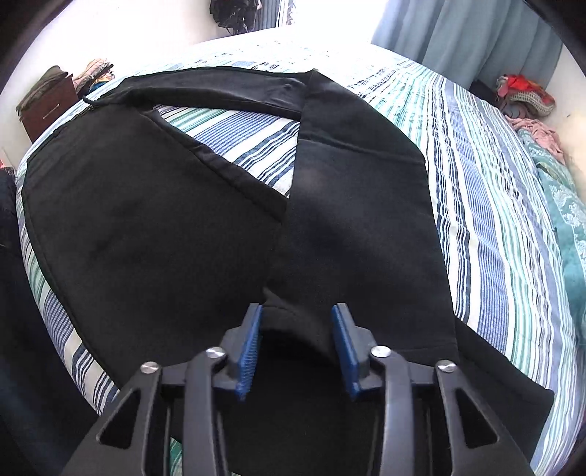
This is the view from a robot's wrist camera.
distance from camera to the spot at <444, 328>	0.115 meters
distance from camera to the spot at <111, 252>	0.115 meters
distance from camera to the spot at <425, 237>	0.156 meters
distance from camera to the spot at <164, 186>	0.148 meters
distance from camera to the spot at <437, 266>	0.144 meters
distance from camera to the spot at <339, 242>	0.134 meters
